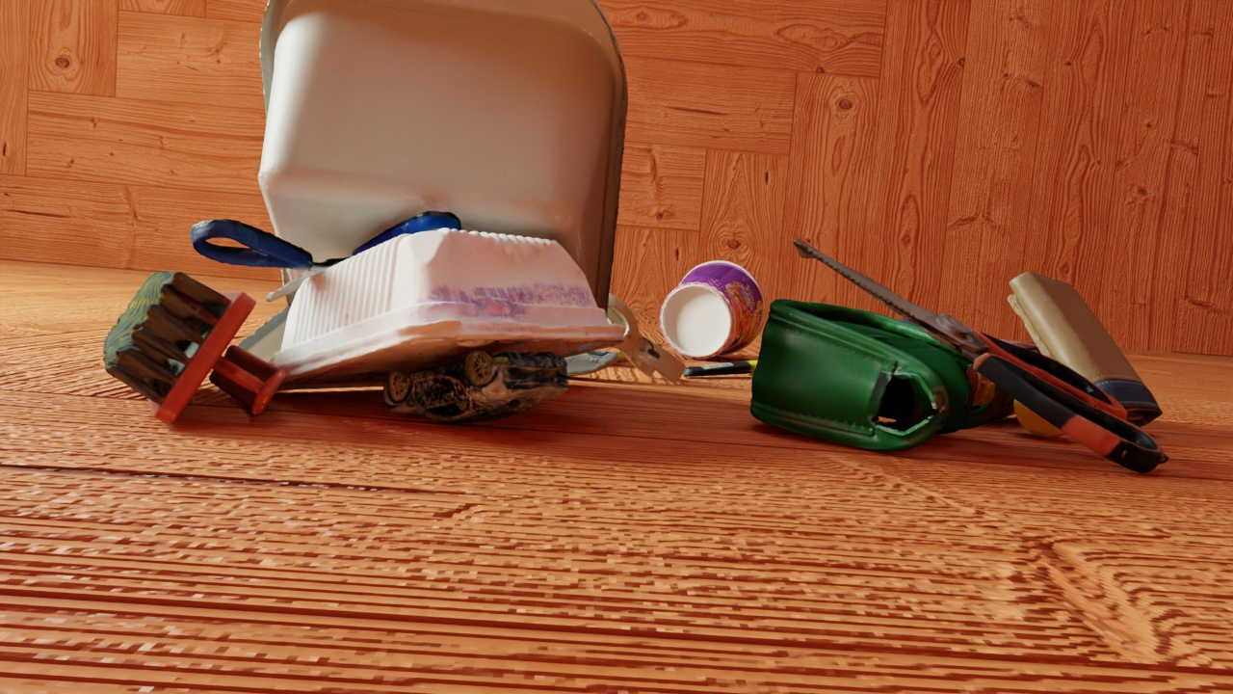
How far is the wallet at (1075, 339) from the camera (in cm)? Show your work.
Opposite edges: (1023, 272), (1138, 425)
Real size across the line of sight ≈ 13.4 cm
Size in pixels = √((1138 - 1023)² + (425 - 272)²) = 191 px
Focal length ≈ 880 px
Depth = focal length × real size / size in pixels = 880 × 13.4 / 191 = 61.7 cm
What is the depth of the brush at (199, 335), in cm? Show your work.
Opposite edges: (107, 372), (285, 373)
Real size across the line of sight ≈ 8.7 cm
Size in pixels = √((285 - 107)² + (373 - 372)²) = 178 px
Depth = focal length × real size / size in pixels = 880 × 8.7 / 178 = 43.0 cm
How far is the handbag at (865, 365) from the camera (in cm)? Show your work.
Opposite edges: (758, 352), (1009, 414)
Real size across the line of sight ≈ 14.7 cm
Size in pixels = √((1009 - 758)² + (414 - 352)²) = 259 px
Depth = focal length × real size / size in pixels = 880 × 14.7 / 259 = 49.9 cm
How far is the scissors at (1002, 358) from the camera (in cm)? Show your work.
Opposite edges: (804, 242), (1144, 472)
Real size across the line of sight ≈ 22.5 cm
Size in pixels = √((1144 - 804)² + (472 - 242)²) = 410 px
Depth = focal length × real size / size in pixels = 880 × 22.5 / 410 = 48.3 cm
